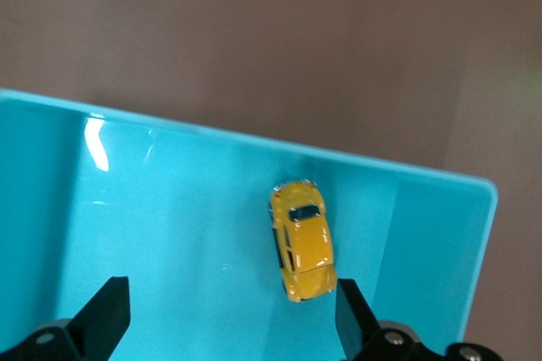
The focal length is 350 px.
Operator: By how much should the gripper move forward to bring its tips level with the yellow beetle car?
Robot: around 0.10 metres
Operator: On which side, left or right, of the fingers is the yellow beetle car?
Robot: right
